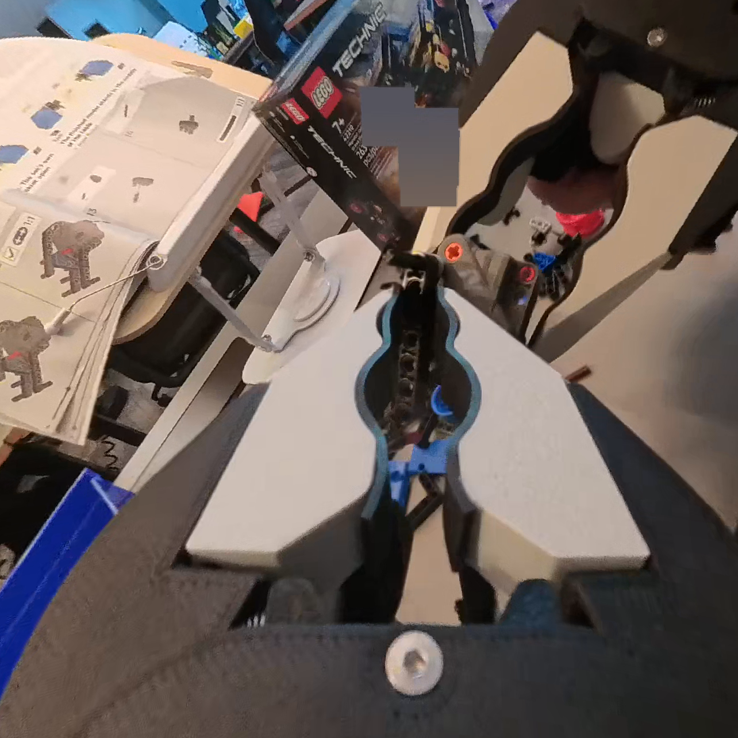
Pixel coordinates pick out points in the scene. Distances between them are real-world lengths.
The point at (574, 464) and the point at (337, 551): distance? 40 mm
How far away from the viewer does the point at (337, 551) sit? 71 mm
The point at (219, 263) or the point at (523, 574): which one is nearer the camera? the point at (523, 574)
